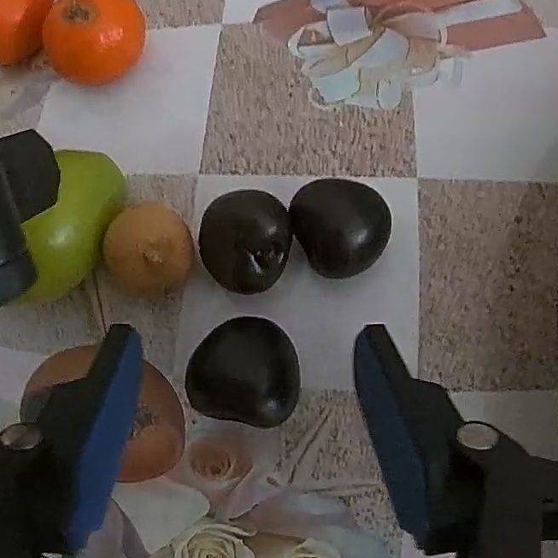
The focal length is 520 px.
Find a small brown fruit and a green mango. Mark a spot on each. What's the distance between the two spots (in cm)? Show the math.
Small brown fruit: pixel (148, 246), depth ≈ 13.3 cm
Green mango: pixel (62, 234), depth ≈ 13.2 cm
Difference across the image ≈ 2.3 cm
Depth difference = 13.3 - 13.2 = 0.1 cm
Total distance = √(difference across the image² + depth difference²) = √(2.3² + 0.1²) = 2.3 cm
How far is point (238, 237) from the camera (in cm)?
13.2
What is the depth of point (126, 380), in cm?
9.9
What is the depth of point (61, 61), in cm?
16.7
